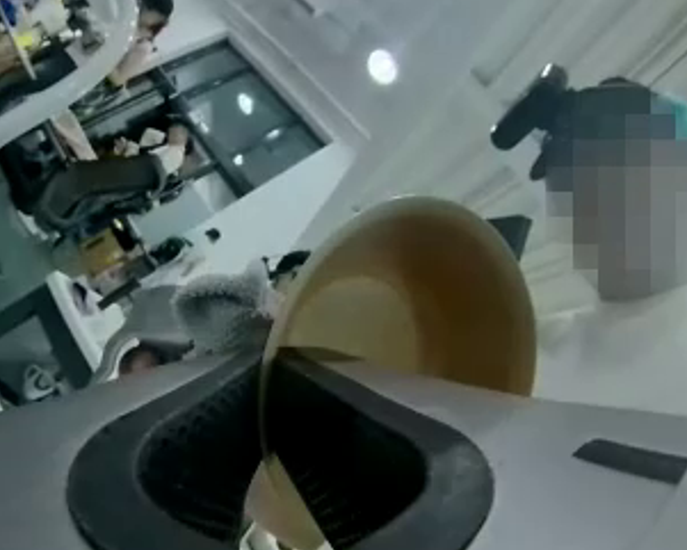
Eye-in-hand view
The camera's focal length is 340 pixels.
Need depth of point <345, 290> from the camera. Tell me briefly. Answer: Point <345, 290> sits about 0.15 meters away.
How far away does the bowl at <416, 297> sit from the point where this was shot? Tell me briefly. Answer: About 0.16 meters.
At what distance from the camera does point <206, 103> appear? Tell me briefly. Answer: Somewhere near 4.84 meters.
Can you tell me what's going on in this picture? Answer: A gripper with dark jaws holds a round, hollow tan object by its rim in a bright, cluttered room, with a blurred-out patch off to one side.
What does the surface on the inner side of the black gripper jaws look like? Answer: It has rows of small ridges or bumps.
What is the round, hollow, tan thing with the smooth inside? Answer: A bowl
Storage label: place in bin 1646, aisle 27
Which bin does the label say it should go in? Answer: It should go in bin 1646.
